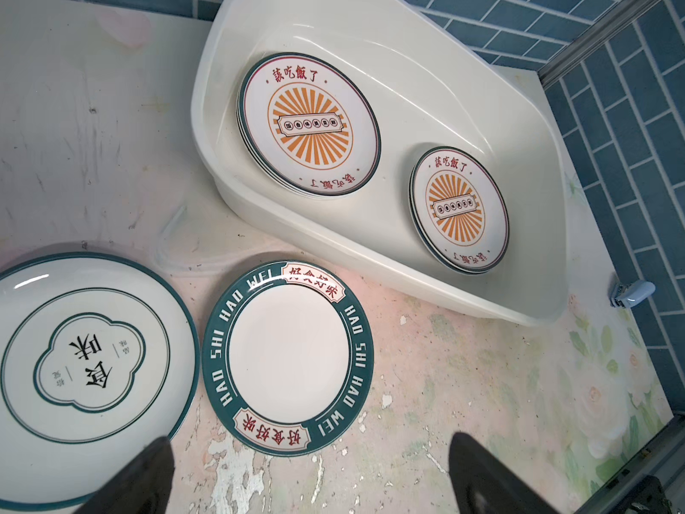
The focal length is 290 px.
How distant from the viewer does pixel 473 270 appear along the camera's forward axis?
417 mm

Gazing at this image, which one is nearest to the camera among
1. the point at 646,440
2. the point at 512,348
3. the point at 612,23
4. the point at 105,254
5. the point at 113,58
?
the point at 105,254

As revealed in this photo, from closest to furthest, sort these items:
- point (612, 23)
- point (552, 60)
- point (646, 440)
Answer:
1. point (646, 440)
2. point (612, 23)
3. point (552, 60)

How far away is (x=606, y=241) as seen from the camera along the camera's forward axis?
2.352ft

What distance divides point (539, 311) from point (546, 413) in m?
0.183

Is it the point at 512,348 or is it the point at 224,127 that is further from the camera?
the point at 512,348

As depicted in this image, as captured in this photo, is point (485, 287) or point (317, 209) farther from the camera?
point (485, 287)

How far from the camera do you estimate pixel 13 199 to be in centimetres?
22.4

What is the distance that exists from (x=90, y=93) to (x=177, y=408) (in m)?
0.304

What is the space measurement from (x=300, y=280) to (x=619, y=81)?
0.785 meters

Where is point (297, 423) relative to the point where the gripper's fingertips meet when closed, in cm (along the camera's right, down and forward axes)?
(-3.4, 9.8, 18.6)

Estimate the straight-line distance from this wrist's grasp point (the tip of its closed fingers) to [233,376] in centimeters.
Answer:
19.9

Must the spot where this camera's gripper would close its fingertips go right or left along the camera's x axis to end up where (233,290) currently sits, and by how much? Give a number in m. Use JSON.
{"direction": "left", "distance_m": 0.097}

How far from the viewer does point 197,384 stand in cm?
23.5

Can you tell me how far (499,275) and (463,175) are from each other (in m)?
0.152

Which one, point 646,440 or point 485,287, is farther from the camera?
point 646,440

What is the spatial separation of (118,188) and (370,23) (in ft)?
1.188

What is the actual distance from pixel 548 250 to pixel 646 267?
0.420 meters

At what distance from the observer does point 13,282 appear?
0.646 ft

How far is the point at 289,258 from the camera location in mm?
326

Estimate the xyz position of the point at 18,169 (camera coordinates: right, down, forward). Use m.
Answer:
(-0.289, -0.074, 0.231)

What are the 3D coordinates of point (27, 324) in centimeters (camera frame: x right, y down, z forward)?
(-25.2, 4.9, 19.9)

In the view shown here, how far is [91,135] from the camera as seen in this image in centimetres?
26.7

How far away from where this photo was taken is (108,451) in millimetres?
200

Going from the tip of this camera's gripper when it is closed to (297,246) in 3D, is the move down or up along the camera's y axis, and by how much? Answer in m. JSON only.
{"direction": "up", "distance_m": 0.068}

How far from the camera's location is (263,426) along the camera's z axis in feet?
0.847

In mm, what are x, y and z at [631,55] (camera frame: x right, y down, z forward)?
(552, -361, 666)
